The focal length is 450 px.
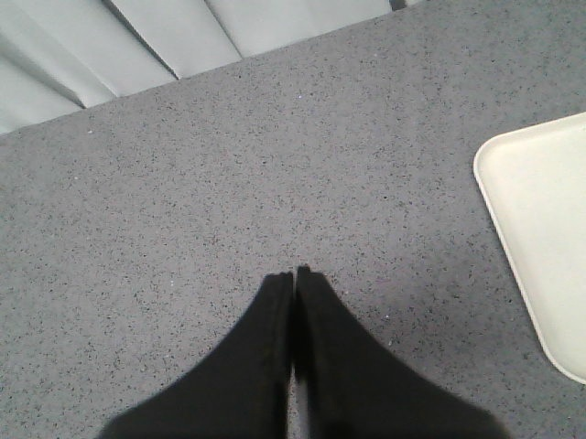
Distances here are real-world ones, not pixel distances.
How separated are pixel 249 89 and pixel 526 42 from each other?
30.9 cm

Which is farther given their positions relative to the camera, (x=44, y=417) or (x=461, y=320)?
(x=44, y=417)

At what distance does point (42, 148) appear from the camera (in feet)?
1.981

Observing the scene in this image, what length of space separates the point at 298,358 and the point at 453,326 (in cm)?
31.1

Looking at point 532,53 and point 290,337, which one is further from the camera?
point 532,53

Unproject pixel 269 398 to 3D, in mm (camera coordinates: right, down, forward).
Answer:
(-3, 29, 65)

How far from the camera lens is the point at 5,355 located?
48.2 cm

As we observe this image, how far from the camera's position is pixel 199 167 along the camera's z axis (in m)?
0.520

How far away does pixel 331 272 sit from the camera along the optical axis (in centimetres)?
42.3

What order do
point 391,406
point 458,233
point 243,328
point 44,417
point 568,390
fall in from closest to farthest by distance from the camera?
point 391,406 → point 243,328 → point 568,390 → point 458,233 → point 44,417

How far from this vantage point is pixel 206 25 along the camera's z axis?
51.8 cm

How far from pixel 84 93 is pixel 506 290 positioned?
21.59 inches

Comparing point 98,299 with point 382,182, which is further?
point 98,299

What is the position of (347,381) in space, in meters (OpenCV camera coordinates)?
(0.008, 0.028, 0.068)

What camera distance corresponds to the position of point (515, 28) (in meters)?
0.484

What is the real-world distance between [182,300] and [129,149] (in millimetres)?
217

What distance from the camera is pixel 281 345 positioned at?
0.085 meters

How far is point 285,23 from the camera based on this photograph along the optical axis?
1.777ft

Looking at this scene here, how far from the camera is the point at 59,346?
46.8 cm

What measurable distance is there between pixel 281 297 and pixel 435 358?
1.021 ft

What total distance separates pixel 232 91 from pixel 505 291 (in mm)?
375

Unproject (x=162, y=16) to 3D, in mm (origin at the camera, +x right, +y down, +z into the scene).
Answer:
(-143, -200, 492)

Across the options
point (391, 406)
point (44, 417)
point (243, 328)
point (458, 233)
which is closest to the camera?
point (391, 406)
